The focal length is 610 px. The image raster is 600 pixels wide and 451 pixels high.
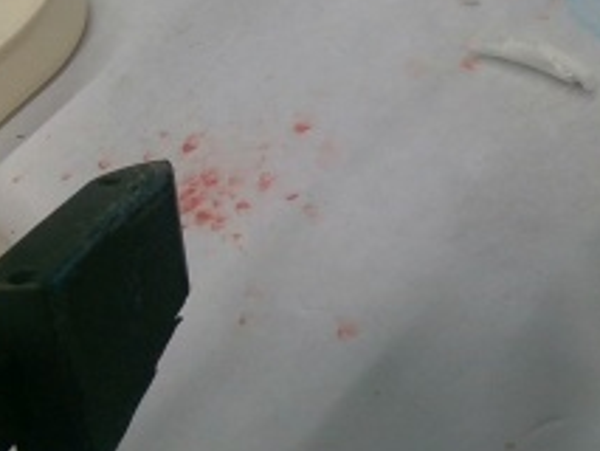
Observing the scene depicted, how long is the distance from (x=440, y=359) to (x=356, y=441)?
23 mm

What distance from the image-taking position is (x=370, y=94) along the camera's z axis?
0.520 ft

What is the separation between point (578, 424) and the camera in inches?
4.08

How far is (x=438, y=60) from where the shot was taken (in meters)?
0.156

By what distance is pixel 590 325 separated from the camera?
4.37 inches

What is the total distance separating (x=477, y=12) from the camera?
0.524ft

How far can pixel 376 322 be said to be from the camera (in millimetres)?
127

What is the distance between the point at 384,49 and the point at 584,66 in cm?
5.2

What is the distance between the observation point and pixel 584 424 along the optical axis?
10.3 centimetres

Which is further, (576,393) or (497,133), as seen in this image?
(497,133)

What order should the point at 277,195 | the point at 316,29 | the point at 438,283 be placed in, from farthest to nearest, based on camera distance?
the point at 316,29
the point at 277,195
the point at 438,283

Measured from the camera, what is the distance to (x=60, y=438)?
0.076 m

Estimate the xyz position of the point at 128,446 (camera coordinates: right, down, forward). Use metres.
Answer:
(-0.036, 0.047, 0.134)

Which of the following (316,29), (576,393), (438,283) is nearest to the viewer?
(576,393)

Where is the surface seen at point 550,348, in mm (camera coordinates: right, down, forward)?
(48, 24, 112)

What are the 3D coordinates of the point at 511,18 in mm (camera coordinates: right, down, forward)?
(55, -54, 155)

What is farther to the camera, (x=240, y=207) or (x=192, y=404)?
(x=240, y=207)

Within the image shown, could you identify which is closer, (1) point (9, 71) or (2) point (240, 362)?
(2) point (240, 362)

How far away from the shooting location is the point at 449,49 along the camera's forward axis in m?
0.157

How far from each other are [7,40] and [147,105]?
0.147 feet

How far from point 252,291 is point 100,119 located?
0.270 ft

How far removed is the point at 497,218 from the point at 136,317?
78 mm

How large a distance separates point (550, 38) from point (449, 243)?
0.062 meters
